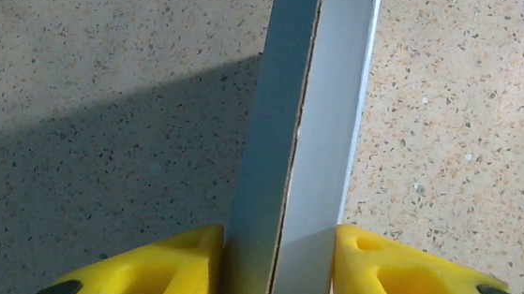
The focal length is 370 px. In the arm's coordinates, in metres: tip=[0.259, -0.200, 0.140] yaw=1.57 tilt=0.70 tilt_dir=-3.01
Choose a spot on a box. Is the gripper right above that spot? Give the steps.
Box: at (319, 124)
Spot straight below the gripper: (276, 246)
Offset right in the picture ≈ 0.011 m
Offset up in the picture ≈ 0.028 m
Picture right, in the arm's axes = (cos(yaw), sin(yaw)) = (cos(1.57), sin(1.57)) = (0.001, 1.000)
Picture up, in the arm's axes = (-sin(yaw), cos(yaw)) = (-1.000, 0.001)
Move = offset right × picture right + offset up × picture up = 0.011 × (0.001, 1.000) + 0.028 × (-1.000, 0.001) = (-0.028, 0.011) m
Goal = tip + move = (0.259, -0.200) + (-0.028, 0.011) = (0.231, -0.189) m
Length of the move = √((-0.028)² + 0.011²) = 0.030 m
Lined up (within 0.02 m)? 0.030 ≥ 0.02, so no
